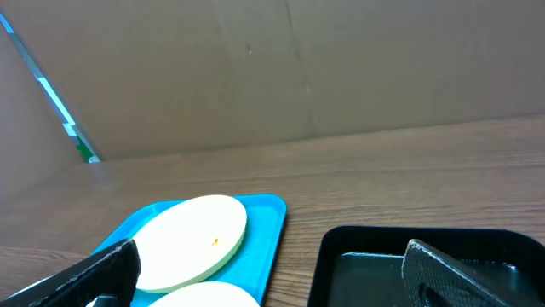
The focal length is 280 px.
**Question:** Which one's further back, the spot at <47, 97> or the spot at <491, 242>?
**Answer:** spot at <47, 97>

**Question:** Which one's further back, the spot at <474, 259> or the spot at <396, 38>?
**Answer:** spot at <396, 38>

**Question:** Which one's further back, the spot at <202, 122> or the spot at <71, 228>?
**Answer:** spot at <202, 122>

